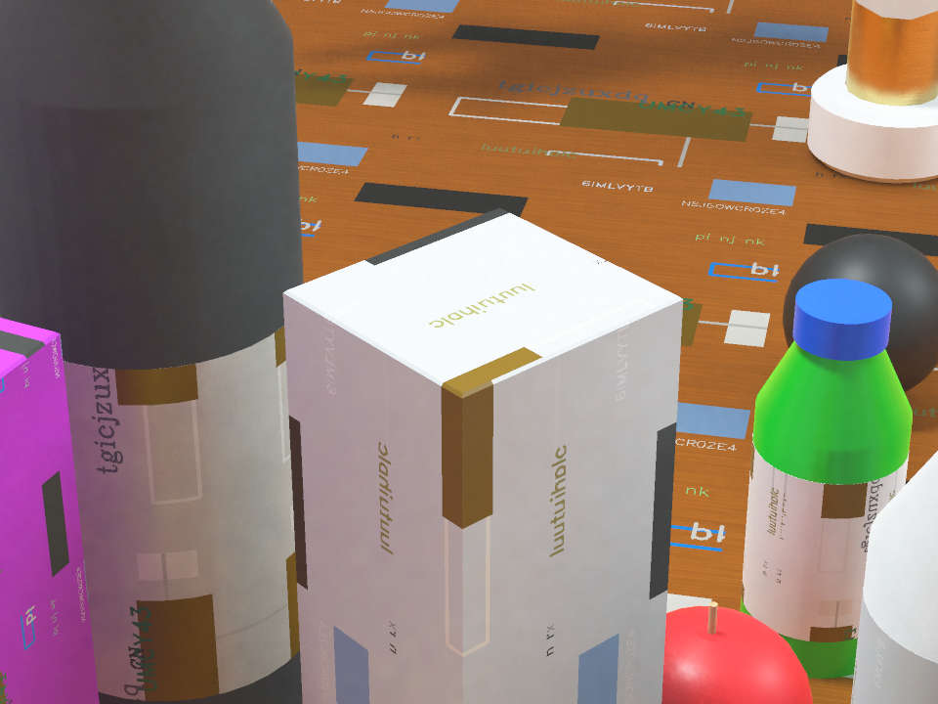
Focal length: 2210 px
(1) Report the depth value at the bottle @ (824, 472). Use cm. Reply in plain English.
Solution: 70 centimeters, roughly.
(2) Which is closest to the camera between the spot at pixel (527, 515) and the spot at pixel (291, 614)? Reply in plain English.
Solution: Going with the spot at pixel (527, 515).
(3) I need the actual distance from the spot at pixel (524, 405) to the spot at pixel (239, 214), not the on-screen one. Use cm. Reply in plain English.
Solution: The distance is about 11 centimeters.
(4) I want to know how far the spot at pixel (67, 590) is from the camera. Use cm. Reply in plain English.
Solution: Depth: 56 centimeters.
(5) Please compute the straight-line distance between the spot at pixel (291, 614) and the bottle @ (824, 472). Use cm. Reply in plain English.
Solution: It's about 17 centimeters.
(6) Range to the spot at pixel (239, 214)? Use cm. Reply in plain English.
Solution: It's roughly 60 centimeters from the lens.
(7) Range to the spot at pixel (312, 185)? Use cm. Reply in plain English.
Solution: Estimated at 107 centimeters.
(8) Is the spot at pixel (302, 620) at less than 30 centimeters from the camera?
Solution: no
